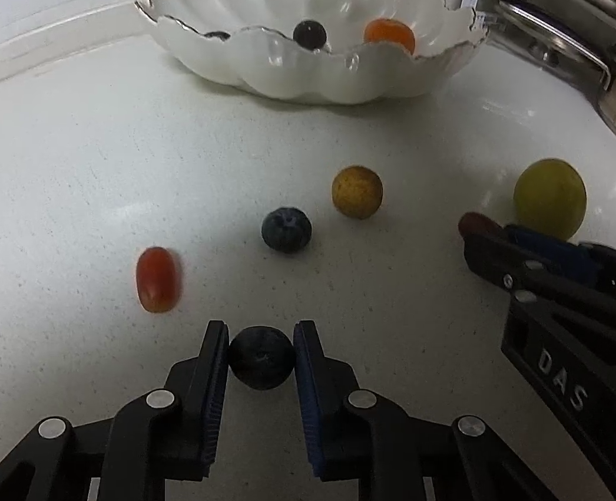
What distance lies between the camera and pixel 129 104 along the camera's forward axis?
233mm

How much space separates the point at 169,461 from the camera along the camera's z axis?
6.0cm

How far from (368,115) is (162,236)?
0.163 meters

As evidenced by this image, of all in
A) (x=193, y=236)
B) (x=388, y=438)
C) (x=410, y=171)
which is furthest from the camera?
(x=410, y=171)

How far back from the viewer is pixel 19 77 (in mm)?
271

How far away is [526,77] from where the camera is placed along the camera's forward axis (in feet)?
1.139

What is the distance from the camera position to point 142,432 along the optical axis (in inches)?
2.40

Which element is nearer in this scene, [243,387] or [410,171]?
[243,387]

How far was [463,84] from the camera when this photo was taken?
29.8cm

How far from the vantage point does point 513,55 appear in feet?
1.277

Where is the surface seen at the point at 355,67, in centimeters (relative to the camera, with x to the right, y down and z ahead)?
(2.8, -9.7, 17.7)

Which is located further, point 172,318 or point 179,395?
point 172,318

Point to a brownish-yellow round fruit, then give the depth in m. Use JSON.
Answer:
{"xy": [357, 190], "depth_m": 0.169}

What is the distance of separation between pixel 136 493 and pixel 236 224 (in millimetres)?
140

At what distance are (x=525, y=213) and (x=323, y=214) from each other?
0.117 m

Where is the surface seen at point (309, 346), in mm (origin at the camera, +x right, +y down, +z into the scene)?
(1, 28, 104)

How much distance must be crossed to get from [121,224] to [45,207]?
5.8cm

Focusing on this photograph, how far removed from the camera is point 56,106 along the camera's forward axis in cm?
23.2

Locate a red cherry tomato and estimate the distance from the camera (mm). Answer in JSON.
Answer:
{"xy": [159, 279], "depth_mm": 139}

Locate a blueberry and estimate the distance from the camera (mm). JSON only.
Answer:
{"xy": [261, 358], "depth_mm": 111}
